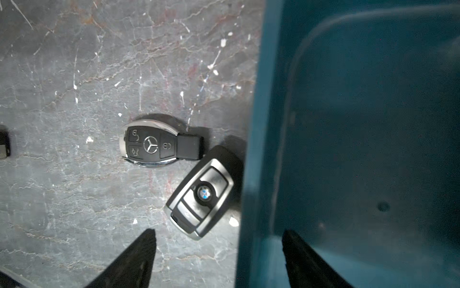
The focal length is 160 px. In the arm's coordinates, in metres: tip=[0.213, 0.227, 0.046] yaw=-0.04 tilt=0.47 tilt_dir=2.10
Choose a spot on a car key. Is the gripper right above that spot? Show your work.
Car key: pixel (198, 203)
Spot straight below the gripper: (233, 210)
Gap right in the image: about -0.021 m
Gap up in the image: about 0.010 m
Image right, in the arm's axes = (cos(yaw), sin(yaw)) = (cos(-0.04), sin(-0.04)) = (0.999, -0.040)
Image up, in the arm's axes = (-sin(yaw), cos(yaw)) = (0.040, 0.999)
Move = gap right * image right + gap up * image up = -0.021 * (0.999, -0.040) + 0.010 * (0.040, 0.999) = (-0.021, 0.011) m
Target = tip + move = (0.213, 0.227) + (-0.021, 0.011) = (0.192, 0.238) m
Length of the move = sqrt((-0.021)^2 + 0.011^2) = 0.024 m
Lined up (within 0.02 m)? 0.024 >= 0.02, so no
